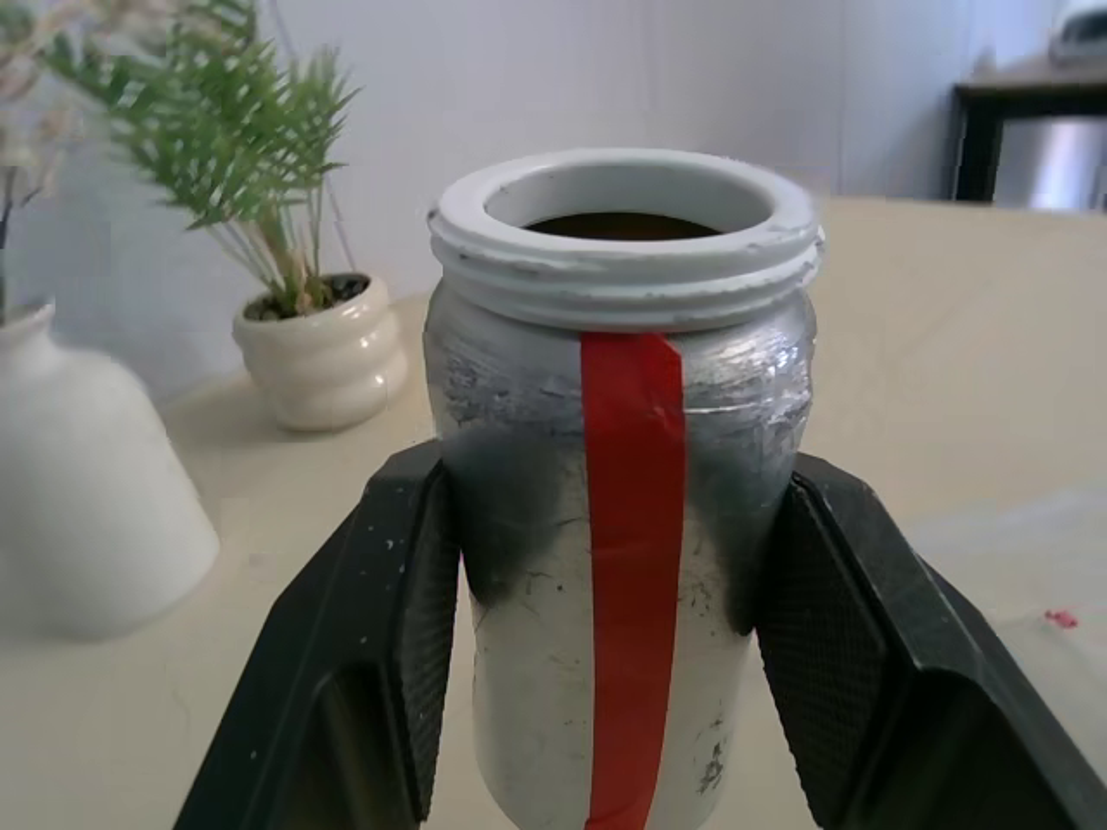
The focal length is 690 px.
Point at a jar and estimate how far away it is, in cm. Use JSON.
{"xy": [620, 332], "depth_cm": 6.3}
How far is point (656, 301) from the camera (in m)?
0.061
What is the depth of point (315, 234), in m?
0.475
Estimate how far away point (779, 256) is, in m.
0.063
